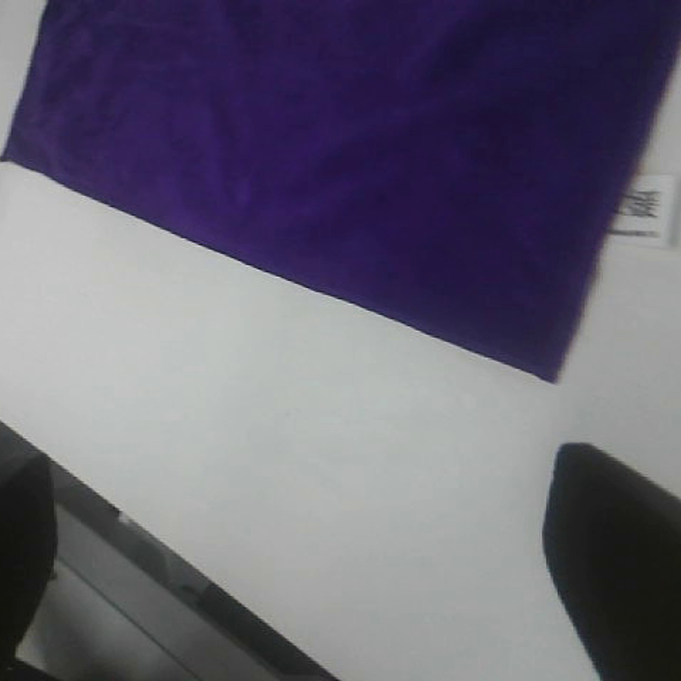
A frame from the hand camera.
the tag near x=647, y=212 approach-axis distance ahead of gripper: 13 centimeters
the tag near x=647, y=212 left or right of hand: Right
